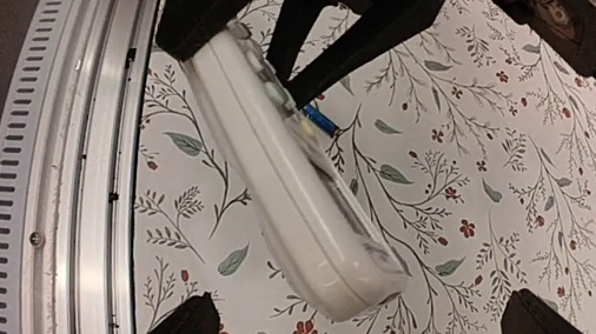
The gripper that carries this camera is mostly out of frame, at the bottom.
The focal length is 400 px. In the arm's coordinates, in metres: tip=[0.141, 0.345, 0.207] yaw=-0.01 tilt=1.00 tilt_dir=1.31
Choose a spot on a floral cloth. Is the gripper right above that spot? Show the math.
Floral cloth: pixel (510, 173)
Going straight down, the gripper lands at: (257, 318)
Offset right in the image ~ 0.242 m
Offset up in the image ~ 0.134 m
Image right, in the arm's axes = (cos(yaw), sin(yaw)) = (cos(-0.01), sin(-0.01)) = (1.000, -0.010)
Image up, in the arm's axes = (-sin(yaw), cos(yaw)) = (0.010, 1.000)
Move = offset right * image right + offset up * image up = 0.242 * (1.000, -0.010) + 0.134 * (0.010, 1.000) = (0.243, 0.132) m
New position = tip + move = (0.141, 0.345) + (0.243, 0.132) = (0.384, 0.477) m
Distance to move = sqrt(0.243**2 + 0.132**2) = 0.277 m
Lined up (within 0.02 m)? 0.277 >= 0.02, so no
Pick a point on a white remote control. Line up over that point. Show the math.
White remote control: pixel (335, 258)
Going straight down, the gripper lands at: (257, 318)
Offset right in the image ~ -0.010 m, ignoring height (the point only appears right of the landing spot because of the viewpoint)
Offset up in the image ~ 0.014 m
Image right, in the arm's axes = (cos(yaw), sin(yaw)) = (cos(-0.01), sin(-0.01)) = (1.000, -0.010)
Image up, in the arm's axes = (-sin(yaw), cos(yaw)) = (0.010, 1.000)
Move = offset right * image right + offset up * image up = -0.010 * (1.000, -0.010) + 0.014 * (0.010, 1.000) = (-0.010, 0.014) m
New position = tip + move = (0.141, 0.345) + (-0.010, 0.014) = (0.131, 0.359) m
Distance to move = sqrt((-0.010)**2 + 0.014**2) = 0.017 m
Lined up before moving (within 0.02 m)? 0.017 < 0.02, so yes
